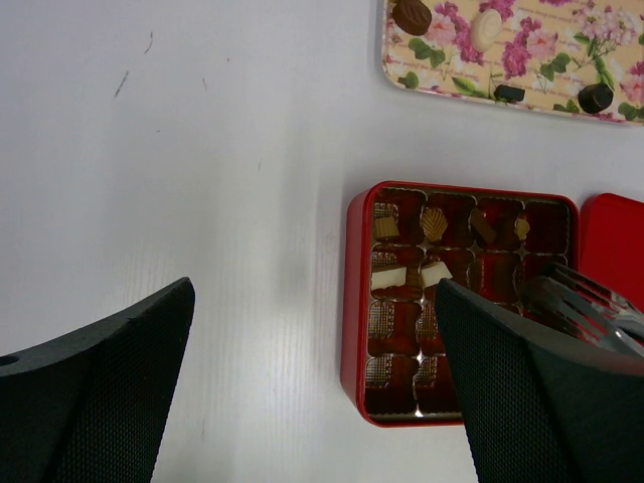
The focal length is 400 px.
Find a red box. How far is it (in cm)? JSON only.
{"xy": [410, 387], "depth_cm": 32.7}
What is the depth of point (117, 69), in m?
0.311
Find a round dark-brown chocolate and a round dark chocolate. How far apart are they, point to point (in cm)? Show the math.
Round dark-brown chocolate: at (410, 14), depth: about 35.3 cm
Round dark chocolate: at (596, 98), depth: about 37.5 cm
Offset in the image plane: about 19.5 cm
Depth offset = 37.5 - 35.3 = 2.2 cm
Distance = sqrt(offset in the image plane^2 + depth offset^2) = sqrt(19.5^2 + 2.2^2) = 19.6 cm
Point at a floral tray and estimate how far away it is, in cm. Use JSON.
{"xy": [557, 47], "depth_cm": 38.3}
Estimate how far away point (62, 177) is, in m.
0.302
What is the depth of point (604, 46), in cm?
39.4
